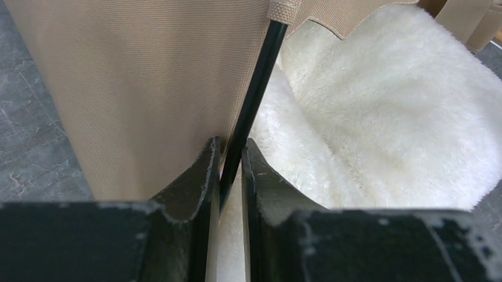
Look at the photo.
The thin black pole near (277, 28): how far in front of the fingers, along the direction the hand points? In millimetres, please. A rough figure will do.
8
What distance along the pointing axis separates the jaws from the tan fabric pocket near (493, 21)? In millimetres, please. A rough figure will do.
151
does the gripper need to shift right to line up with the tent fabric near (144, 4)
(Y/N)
N.
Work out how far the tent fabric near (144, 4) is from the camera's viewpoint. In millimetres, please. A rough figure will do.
151
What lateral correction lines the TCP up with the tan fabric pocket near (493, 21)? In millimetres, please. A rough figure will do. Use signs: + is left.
-227
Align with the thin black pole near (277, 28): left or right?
right
